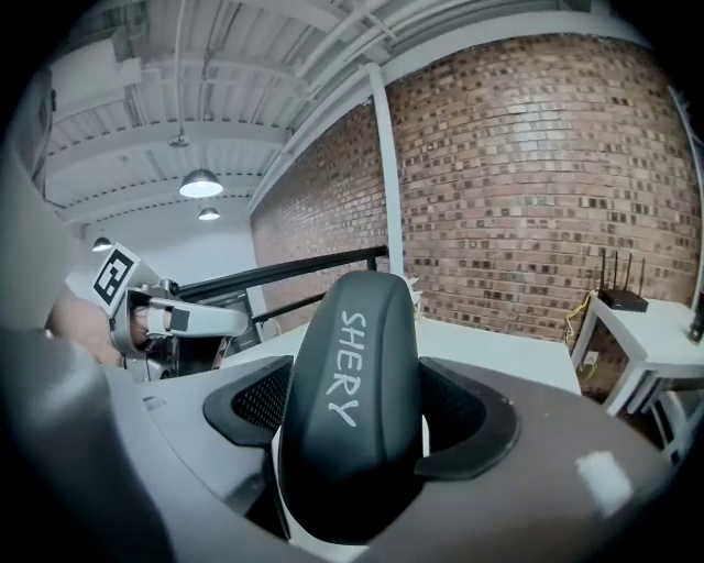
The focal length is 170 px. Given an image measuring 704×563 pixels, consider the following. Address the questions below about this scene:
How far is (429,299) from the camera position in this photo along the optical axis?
3.874ft

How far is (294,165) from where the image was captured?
7.321 feet

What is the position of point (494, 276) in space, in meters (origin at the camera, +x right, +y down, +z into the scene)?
(0.841, -0.011, 0.818)

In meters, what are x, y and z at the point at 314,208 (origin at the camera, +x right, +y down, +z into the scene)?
(-0.521, -0.921, 2.050)

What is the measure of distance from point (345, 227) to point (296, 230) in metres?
1.247

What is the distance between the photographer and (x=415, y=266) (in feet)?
3.978

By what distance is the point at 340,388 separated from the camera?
0.217 ft

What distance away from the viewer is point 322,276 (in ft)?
7.185

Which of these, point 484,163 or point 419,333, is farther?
point 484,163

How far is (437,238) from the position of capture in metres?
1.041

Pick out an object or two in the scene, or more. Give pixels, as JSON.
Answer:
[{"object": "glasses case", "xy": [350, 408]}]

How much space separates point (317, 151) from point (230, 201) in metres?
4.666

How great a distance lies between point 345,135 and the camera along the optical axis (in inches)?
54.04

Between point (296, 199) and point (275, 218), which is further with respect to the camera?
point (275, 218)

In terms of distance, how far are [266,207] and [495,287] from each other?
440.8 centimetres

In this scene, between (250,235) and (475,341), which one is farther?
(250,235)

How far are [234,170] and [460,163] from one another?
177.94 inches

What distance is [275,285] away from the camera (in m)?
4.056
